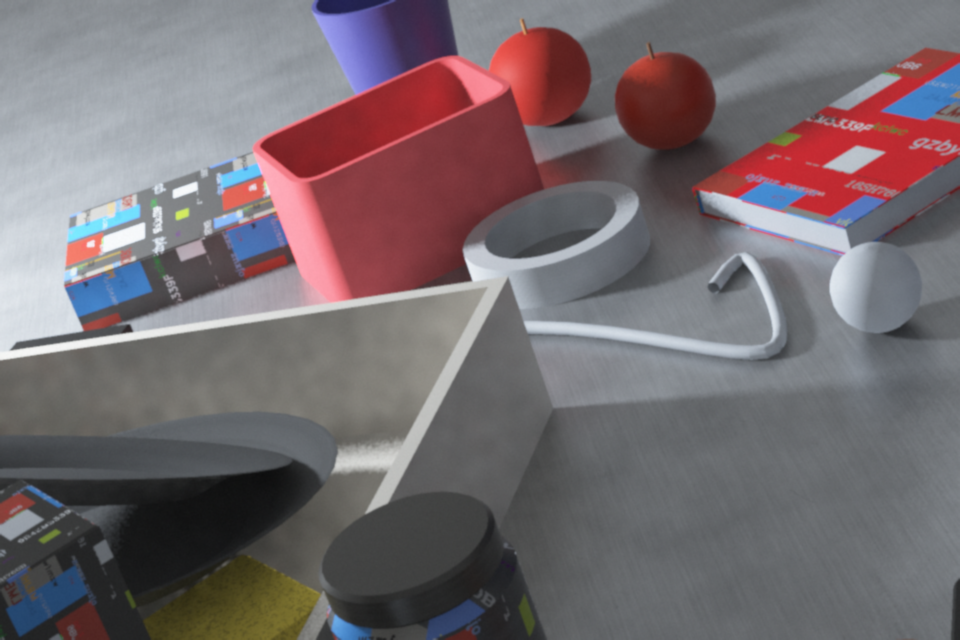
Operator: Where along the depth axis is the book seen at (851,162), counting from the camera?
Options: 1170 mm | 735 mm
Robot: 1170 mm
Operator: Compute the depth of the spot at pixel (753,162) in camera coordinates.
Options: 1874 mm | 1209 mm
Robot: 1209 mm
Operator: From this vantage point, how far off is the spot at pixel (366,429)?
Options: 1963 mm | 1099 mm
Robot: 1099 mm
Operator: Is the spot at pixel (32,601) more than 1000 mm from where the picture was taken?
Options: Yes | No
Robot: No
Operator: Which of the spot at pixel (242,96) or the spot at pixel (205,208) is the shorter distance from the camera?
Options: the spot at pixel (242,96) | the spot at pixel (205,208)
Robot: the spot at pixel (205,208)
Operator: please estimate depth for the spot at pixel (353,74)
Options: 1421 mm | 967 mm
Robot: 1421 mm
Operator: What's the depth to the spot at pixel (438,561)?
Options: 1200 mm | 783 mm | 511 mm
Robot: 783 mm
Operator: Say how far the spot at pixel (205,208) is from the book seen at (851,162).
Options: 219 mm | 417 mm
Robot: 417 mm
